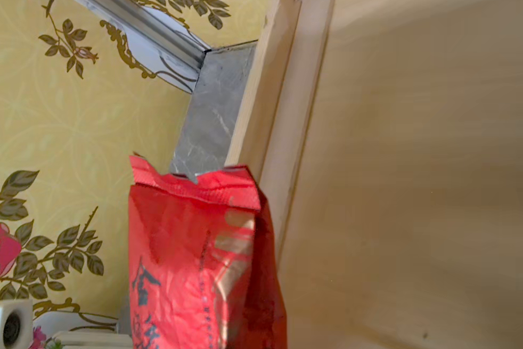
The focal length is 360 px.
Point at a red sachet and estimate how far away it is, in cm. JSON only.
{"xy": [206, 301], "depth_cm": 9.7}
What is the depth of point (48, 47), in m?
0.571
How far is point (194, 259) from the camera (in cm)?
10.1
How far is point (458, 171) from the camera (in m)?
0.115
